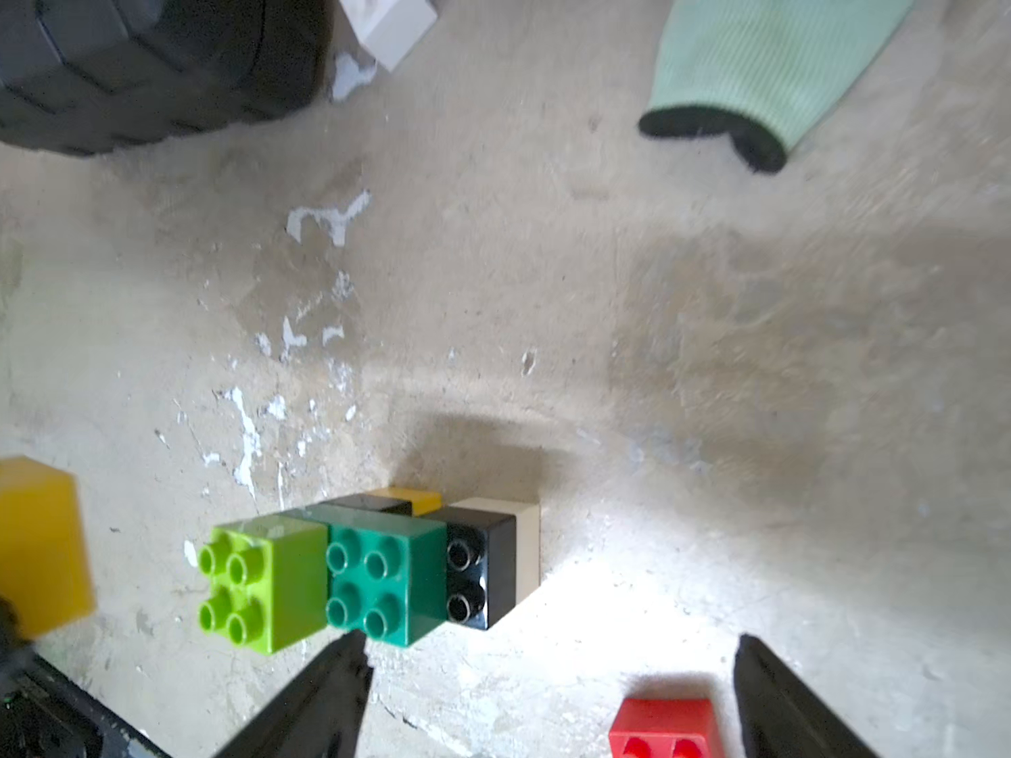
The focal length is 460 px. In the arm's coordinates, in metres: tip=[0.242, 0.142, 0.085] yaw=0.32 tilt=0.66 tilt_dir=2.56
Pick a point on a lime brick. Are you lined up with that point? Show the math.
Lime brick: at (262, 556)
Spot straight below the gripper: (636, 562)
Offset right in the image ≈ -0.090 m
Offset up in the image ≈ 0.010 m
Image right, in the arm's axes = (cos(yaw), sin(yaw)) = (cos(0.32), sin(0.32)) = (0.949, 0.315)
Image up, in the arm's axes = (-sin(yaw), cos(yaw)) = (-0.315, 0.949)
Move = offset right × image right + offset up × image up = -0.090 × (0.949, 0.315) + 0.010 × (-0.315, 0.949) = (-0.089, -0.019) m
Target = tip + move = (0.242, 0.142) + (-0.089, -0.019) = (0.153, 0.123) m
Length of the move = √((-0.089)² + (-0.019)²) = 0.091 m
Lined up (within 0.02 m)? 0.091 ≥ 0.02, so no
